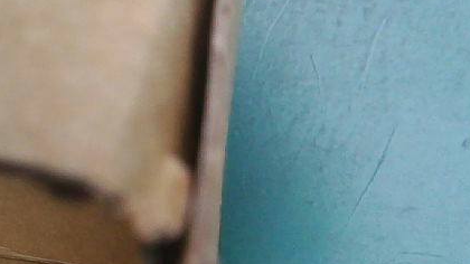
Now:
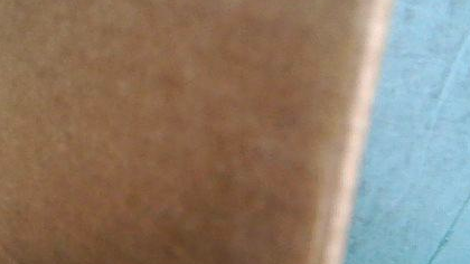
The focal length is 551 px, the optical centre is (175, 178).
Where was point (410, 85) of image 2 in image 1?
[345, 60]
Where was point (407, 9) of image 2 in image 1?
[338, 16]
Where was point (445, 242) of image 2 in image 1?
[381, 160]
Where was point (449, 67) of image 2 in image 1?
[368, 48]
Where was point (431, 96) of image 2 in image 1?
[359, 66]
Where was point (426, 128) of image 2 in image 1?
[359, 86]
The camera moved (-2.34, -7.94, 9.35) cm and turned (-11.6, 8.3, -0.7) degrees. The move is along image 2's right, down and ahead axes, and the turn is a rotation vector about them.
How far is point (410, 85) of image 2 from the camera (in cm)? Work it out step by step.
In image 1: (345, 60)
Lens distortion: small
With the camera's turn undone = (345, 60) rotated by (11.6, -8.3, 0.7) degrees = (271, -56)
Disparity in y = -56 - 85 = -141 px
Pixels from centre = -56 - 178 = -234 px
Depth = (focal length · move down - pixels from centre · move ahead) / disparity = (551 · (-7.94) - (-234) · 9.35) / (-141) = (-4374.94 - (-2187.9)) / (-141) = -2187.04 / (-141) = 15.5 cm
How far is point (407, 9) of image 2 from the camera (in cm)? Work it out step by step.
In image 1: (338, 16)
Lens distortion: small
With the camera's turn undone = (338, 16) rotated by (11.6, -8.3, 0.7) degrees = (267, -105)
Disparity in x = 267 - 407 = -140 px
Pixels from centre = 267 - 175 = 92 px
Depth = (focal length · move right - pixels from centre · move ahead) / disparity = (551 · (-2.34) - 92 · 9.35) / (-140) = (-1289.34 - 860.2) / (-140) = -2149.54 / (-140) = 15.4 cm
